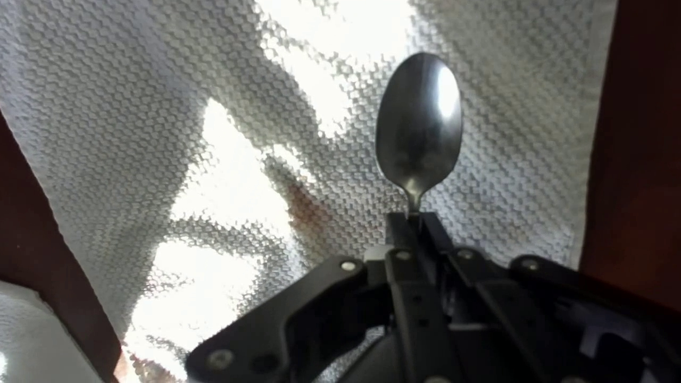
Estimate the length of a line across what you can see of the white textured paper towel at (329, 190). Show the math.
Physical size ~ 29.2 cm
Endpoints: (44, 190), (584, 190)
Apparent size = 584 - 44 = 540 px
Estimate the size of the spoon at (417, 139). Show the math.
Physical size ~ 6.5 cm
Endpoints: (408, 214), (428, 53)
Apparent size = sqrt((428 - 408)**2 + (214 - 53)**2) = 162 px
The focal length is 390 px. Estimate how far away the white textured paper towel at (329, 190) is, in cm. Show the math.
Depth = focal length * physical size / apparent size = 390 * 29.2 / 540 = 21.1 cm
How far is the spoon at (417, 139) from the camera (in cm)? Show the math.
Depth = focal length * physical size / apparent size = 390 * 6.5 / 162 = 15.6 cm
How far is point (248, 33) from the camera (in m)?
0.172
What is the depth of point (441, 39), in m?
0.162
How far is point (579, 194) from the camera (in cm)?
18.8
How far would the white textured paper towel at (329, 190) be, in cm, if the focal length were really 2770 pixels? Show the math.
Depth = focal length * physical size / apparent size = 2770 * 29.2 / 540 = 149.8 cm
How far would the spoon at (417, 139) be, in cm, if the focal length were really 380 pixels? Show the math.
Depth = focal length * physical size / apparent size = 380 * 6.5 / 162 = 15.2 cm
